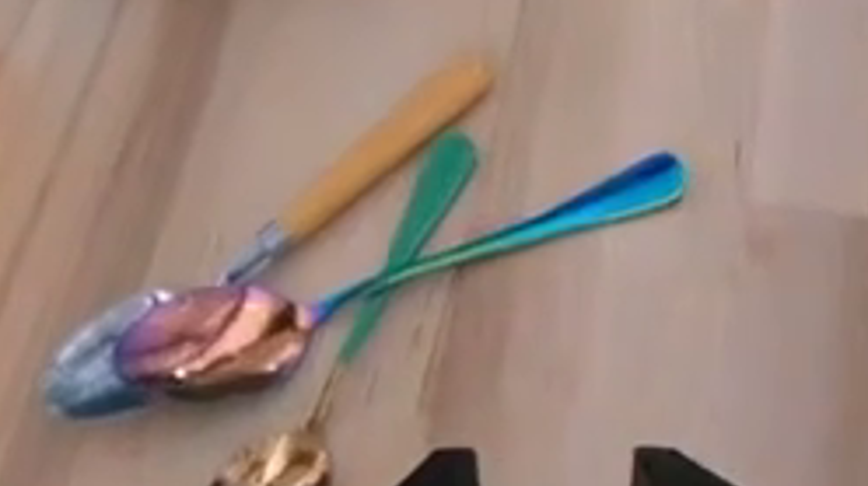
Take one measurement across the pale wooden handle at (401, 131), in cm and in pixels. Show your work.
Actual span ~ 10.0 cm
Edge pixels: (283, 229), (488, 60)
Span in the image = sqrt((488 - 283)**2 + (229 - 60)**2) = 266 px
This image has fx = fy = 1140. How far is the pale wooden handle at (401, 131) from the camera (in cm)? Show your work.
Distance = focal length * actual span / span in the image = 1140 * 10.0 / 266 = 42.9 cm
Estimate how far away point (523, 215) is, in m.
0.40
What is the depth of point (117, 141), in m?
0.43
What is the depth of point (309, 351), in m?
0.38
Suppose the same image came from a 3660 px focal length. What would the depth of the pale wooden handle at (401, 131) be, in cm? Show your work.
Distance = focal length * actual span / span in the image = 3660 * 10.0 / 266 = 137.6 cm
